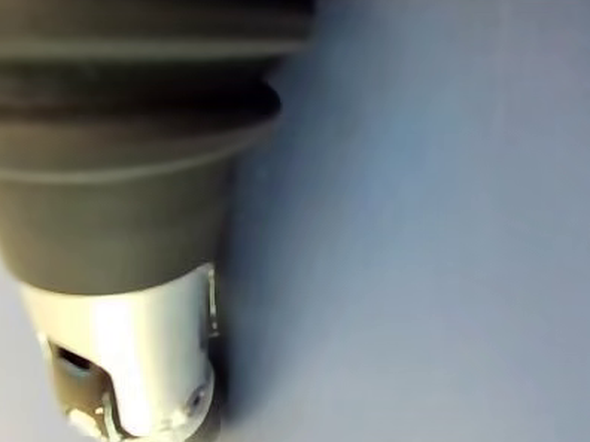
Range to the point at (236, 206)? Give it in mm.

110 mm

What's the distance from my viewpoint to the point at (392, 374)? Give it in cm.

9.8 cm

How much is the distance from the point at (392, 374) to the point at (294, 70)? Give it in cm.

6.8 cm

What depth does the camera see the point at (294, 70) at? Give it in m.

0.091 m

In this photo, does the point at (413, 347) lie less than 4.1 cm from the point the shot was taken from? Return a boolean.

false

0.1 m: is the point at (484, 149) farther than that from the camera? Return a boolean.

false

